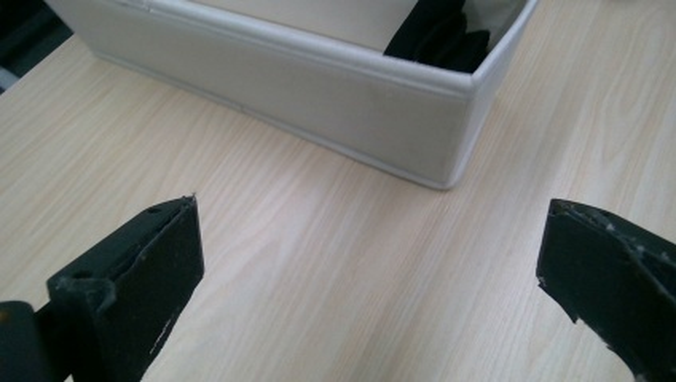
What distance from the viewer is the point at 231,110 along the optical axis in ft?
1.02

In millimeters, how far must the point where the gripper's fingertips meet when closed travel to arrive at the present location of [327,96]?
124

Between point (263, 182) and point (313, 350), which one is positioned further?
point (263, 182)

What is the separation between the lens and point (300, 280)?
0.768 feet

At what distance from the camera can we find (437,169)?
226 millimetres

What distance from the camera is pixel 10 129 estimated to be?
1.114 feet

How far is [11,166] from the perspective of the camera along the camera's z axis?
0.32m

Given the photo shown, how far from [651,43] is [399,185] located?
0.24 m

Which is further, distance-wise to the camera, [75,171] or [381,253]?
[75,171]

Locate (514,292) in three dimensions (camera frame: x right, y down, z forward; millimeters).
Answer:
(109, 63, 214)

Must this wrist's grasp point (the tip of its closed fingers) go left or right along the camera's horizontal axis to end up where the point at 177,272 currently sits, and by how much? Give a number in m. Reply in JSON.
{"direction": "left", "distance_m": 0.046}

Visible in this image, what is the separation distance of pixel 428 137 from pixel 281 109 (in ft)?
0.40

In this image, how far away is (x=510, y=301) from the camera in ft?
0.69

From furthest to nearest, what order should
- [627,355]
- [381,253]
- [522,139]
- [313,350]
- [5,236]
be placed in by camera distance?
[5,236] > [522,139] > [381,253] > [313,350] > [627,355]

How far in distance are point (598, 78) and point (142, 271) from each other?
1.114 feet

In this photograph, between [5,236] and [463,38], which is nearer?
[463,38]

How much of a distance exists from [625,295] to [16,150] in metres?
0.45

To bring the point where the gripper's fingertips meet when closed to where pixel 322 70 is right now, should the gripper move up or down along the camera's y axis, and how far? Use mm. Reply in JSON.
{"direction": "up", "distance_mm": 76}

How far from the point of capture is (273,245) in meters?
0.25

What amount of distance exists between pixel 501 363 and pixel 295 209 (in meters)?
0.16

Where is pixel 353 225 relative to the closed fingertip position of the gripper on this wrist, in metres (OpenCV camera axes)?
(0.001, 0.017, 0.134)

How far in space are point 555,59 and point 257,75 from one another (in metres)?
0.25

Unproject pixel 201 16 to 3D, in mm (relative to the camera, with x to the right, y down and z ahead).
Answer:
(-84, -108, 211)

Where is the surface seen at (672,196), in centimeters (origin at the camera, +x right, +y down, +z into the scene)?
(22.0, 0.3, 22.7)

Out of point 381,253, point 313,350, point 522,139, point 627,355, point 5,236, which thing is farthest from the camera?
point 5,236

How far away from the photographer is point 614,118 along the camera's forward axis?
257mm

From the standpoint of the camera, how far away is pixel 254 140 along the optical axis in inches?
11.52
